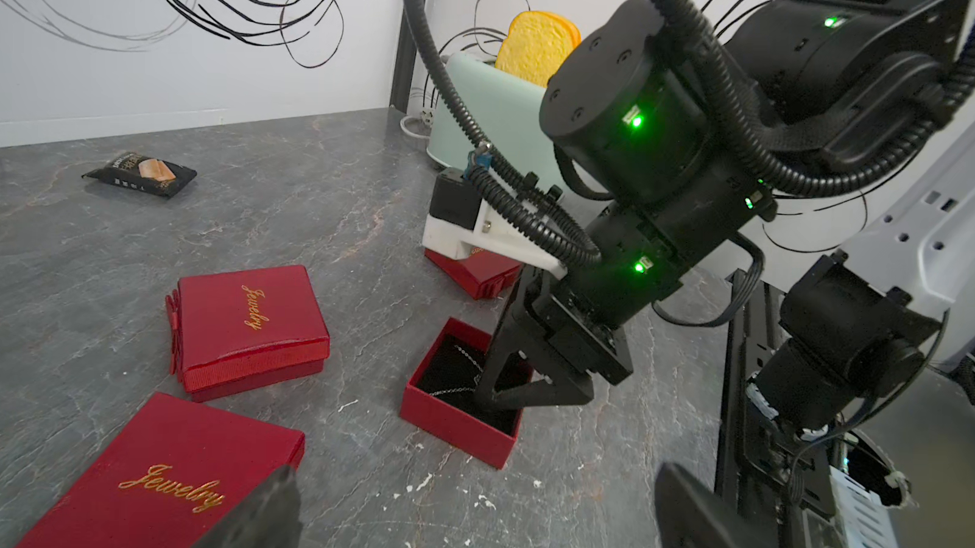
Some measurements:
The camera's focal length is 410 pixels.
Q1. If the hand keeps moving straight where it points, how far until the fingertips are level with the red box seen at (x=250, y=336), in centimeters? A rough figure will do.
A1. ~15 centimetres

Q2. If the hand keeps moving straight where it points, how far until the fingertips are level with the black foam insert, in centimeters? A rough figure will do.
A2. ~19 centimetres

Q3. Test item: indicate whether the red box seen at (x=250, y=336) is located left or right of the gripper.
A3. left

Q4. Relative to my gripper, is the black foam insert on the left or the right?
A4. left

